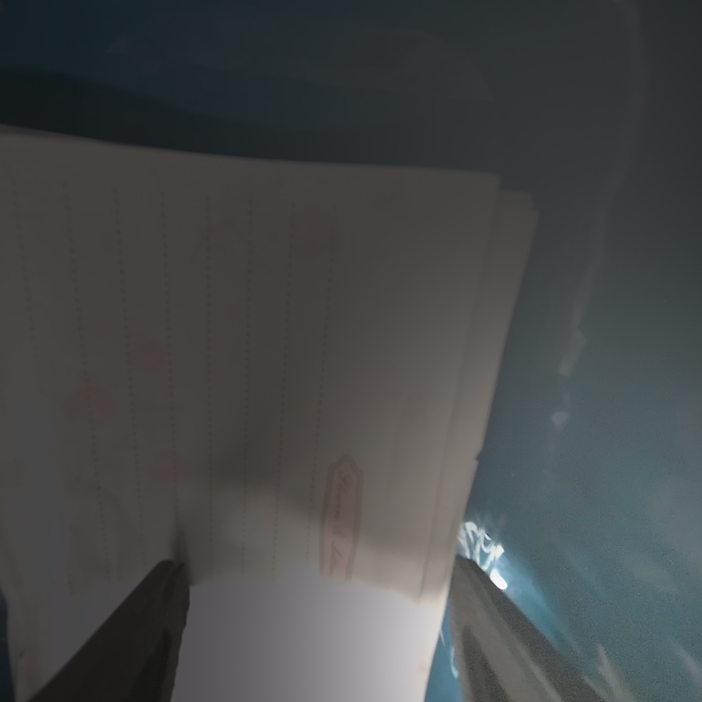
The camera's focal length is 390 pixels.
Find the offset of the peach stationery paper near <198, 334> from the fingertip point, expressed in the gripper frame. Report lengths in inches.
0.9 inches to the left, 2.2 inches up and 0.3 inches forward from the fingertips.
